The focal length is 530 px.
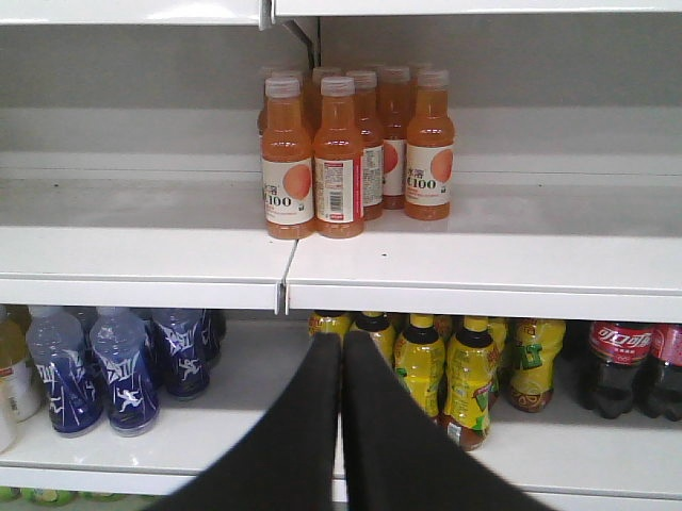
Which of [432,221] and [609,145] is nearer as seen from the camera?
[432,221]

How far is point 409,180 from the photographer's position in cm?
72.0

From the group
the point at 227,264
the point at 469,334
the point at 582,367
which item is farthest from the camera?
the point at 582,367

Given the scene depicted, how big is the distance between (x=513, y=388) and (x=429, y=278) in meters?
0.323

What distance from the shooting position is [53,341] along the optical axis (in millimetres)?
710

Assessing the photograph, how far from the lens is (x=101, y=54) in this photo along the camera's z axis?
32.46 inches

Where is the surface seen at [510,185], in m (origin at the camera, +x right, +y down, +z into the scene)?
(0.274, -0.085, 0.847)

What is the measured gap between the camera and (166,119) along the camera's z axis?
0.859 m

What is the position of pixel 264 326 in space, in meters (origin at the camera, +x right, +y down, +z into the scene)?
(-0.142, 0.168, 1.006)

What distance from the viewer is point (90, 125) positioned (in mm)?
871

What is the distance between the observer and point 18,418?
76.9cm

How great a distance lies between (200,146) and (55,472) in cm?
51.7

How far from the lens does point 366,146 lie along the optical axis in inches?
26.47

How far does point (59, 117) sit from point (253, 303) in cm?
53.6

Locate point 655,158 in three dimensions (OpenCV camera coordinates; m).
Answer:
(0.490, -0.125, 0.822)

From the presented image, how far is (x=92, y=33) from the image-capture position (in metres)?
0.812

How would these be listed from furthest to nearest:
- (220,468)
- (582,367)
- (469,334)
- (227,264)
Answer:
(582,367)
(469,334)
(227,264)
(220,468)

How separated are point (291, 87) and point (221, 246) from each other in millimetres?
213

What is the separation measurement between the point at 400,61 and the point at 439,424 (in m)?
0.538

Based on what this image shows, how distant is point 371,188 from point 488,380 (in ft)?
0.961

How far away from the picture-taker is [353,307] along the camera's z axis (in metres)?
0.582

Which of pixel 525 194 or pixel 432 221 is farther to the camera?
pixel 525 194
